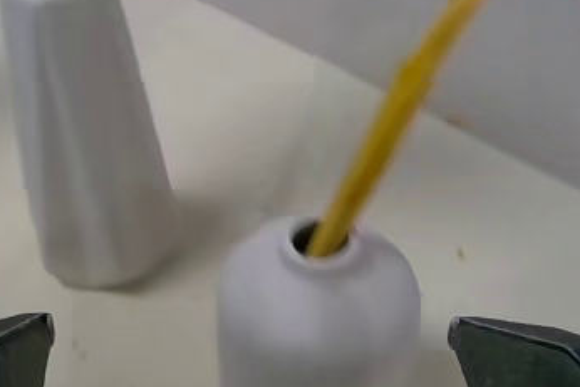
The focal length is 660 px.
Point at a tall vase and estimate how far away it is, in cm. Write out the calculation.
Position in the image: (99, 193)
Edge pixels: (20, 138), (148, 107)
Apparent size = √((148 - 20)² + (138 - 107)²) = 132 px
Real size ≈ 5.6 cm
Depth = focal length · real size / apparent size = 660 · 5.6 / 132 = 28.0 cm
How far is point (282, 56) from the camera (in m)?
0.482
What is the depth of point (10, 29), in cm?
25.1
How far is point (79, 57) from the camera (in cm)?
25.1
